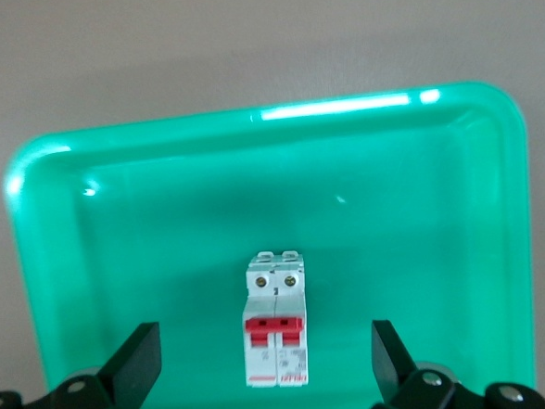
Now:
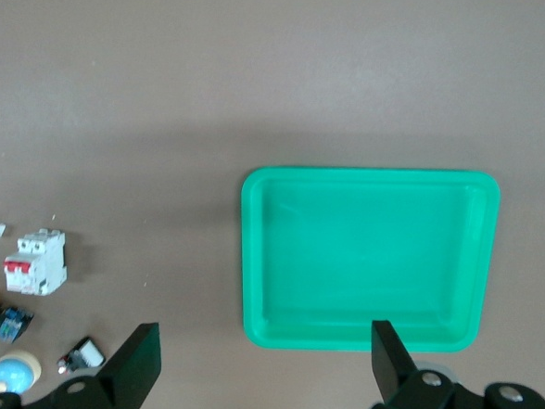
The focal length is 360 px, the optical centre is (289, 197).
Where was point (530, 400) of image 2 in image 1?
on the gripper
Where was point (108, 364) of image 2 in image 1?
on the gripper
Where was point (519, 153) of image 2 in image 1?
[542, 46]
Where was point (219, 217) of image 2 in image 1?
out of view
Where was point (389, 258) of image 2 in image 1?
[331, 287]
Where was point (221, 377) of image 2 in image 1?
out of view
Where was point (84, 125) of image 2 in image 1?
out of view
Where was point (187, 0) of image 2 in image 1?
out of view
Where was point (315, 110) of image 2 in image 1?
[135, 20]
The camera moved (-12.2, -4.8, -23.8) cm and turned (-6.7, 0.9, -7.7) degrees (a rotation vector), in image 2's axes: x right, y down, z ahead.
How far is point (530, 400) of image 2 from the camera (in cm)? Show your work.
Same point in image 1: it moves with the camera, so can't triangulate
Depth by eye ≈ 9.2 cm
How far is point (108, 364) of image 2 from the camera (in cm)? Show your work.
Same point in image 1: it moves with the camera, so can't triangulate
Depth by eye ≈ 11.6 cm
